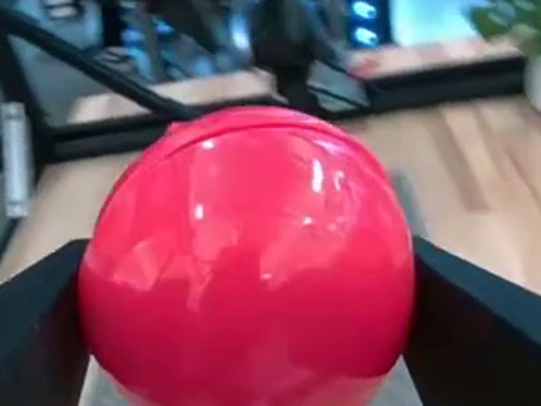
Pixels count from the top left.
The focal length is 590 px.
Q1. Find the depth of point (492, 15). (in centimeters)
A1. 64.2 centimeters

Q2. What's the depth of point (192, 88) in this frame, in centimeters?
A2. 92.7 centimeters

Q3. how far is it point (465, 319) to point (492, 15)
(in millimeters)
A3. 630 millimeters

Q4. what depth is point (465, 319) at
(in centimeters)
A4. 8.6 centimeters

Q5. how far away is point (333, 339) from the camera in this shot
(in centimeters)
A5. 8.6 centimeters

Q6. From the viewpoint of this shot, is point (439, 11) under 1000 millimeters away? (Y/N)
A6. N

